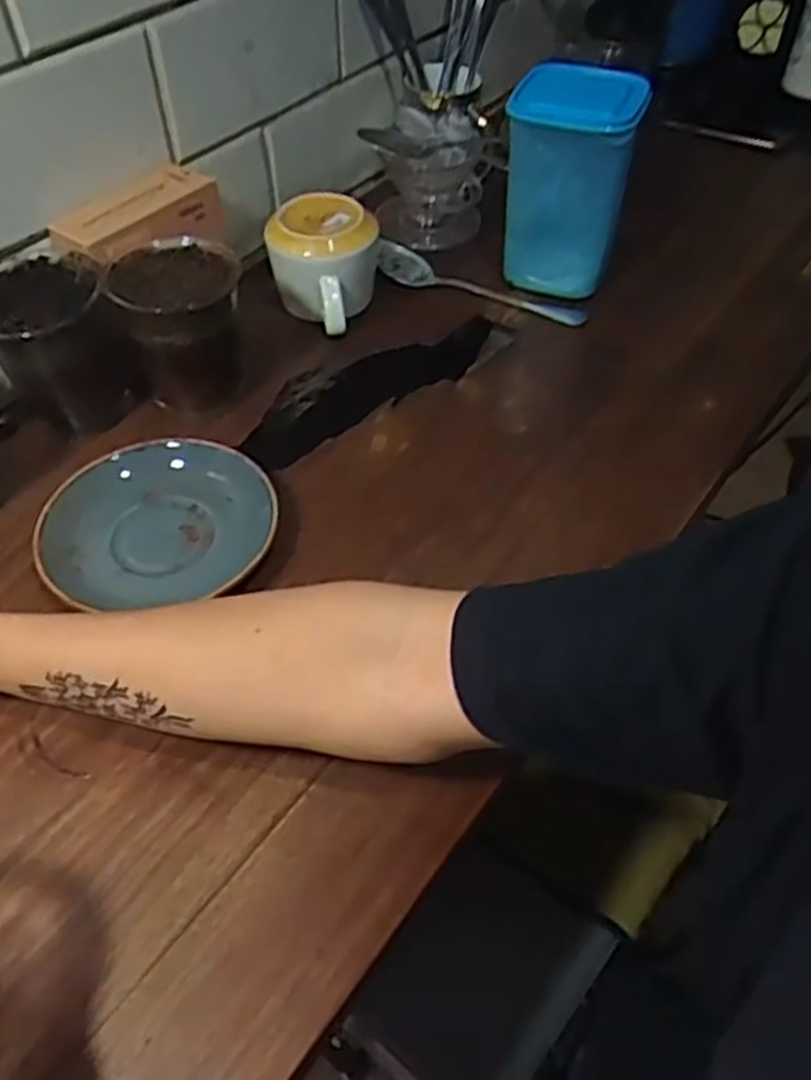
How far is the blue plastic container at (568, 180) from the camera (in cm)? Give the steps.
Edges: (588, 65), (528, 290)
Physical span ≈ 19.0 cm
Apparent span = √((588 - 528)² + (290 - 65)²) = 233 px
Focal length ≈ 860 px
Distance = focal length · physical span / apparent span = 860 · 19.0 / 233 = 70.1 cm
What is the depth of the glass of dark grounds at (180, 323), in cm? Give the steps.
Edges: (184, 236), (184, 409)
Physical span ≈ 12.2 cm
Apparent span = 409 - 236 = 173 px
Distance = focal length · physical span / apparent span = 860 · 12.2 / 173 = 60.6 cm
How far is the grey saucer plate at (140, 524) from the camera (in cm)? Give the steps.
Edges: (31, 542), (278, 507)
Physical span ≈ 15.6 cm
Apparent span = √((278 - 31)² + (542 - 507)²) = 249 px
Distance = focal length · physical span / apparent span = 860 · 15.6 / 249 = 53.9 cm
